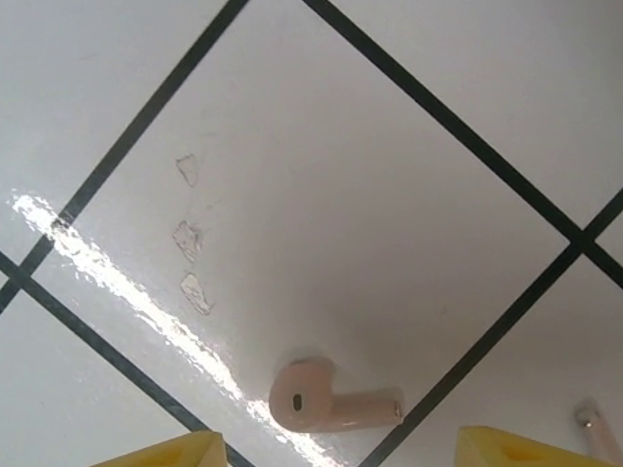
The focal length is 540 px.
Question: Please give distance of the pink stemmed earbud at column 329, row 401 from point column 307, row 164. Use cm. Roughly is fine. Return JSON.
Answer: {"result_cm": 6}

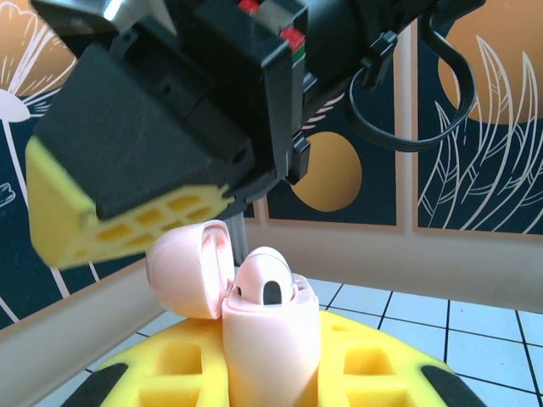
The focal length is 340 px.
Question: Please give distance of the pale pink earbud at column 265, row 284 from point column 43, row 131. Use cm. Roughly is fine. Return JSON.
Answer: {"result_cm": 8}

